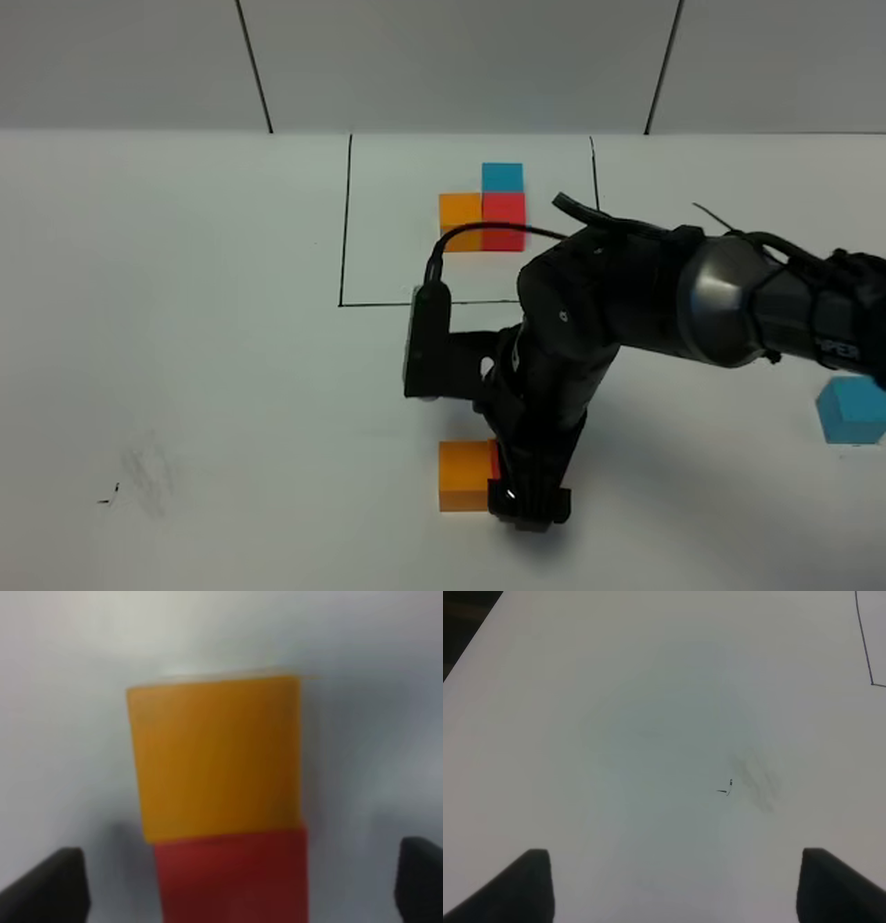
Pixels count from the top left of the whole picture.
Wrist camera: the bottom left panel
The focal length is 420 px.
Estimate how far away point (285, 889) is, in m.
0.118
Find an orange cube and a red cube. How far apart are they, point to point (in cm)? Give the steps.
Orange cube: at (218, 757), depth ≈ 10.5 cm
Red cube: at (233, 874), depth ≈ 11.6 cm
Difference across the image ≈ 3.2 cm
Depth difference = 11.6 − 10.5 = 1.1 cm
Total distance = √(difference across the image² + depth difference²) = √(3.2² + 1.1²) = 3.4 cm
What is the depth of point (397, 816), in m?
0.151
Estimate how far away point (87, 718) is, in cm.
13.7
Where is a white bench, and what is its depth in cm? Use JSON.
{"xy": [62, 695], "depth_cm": 13.5}
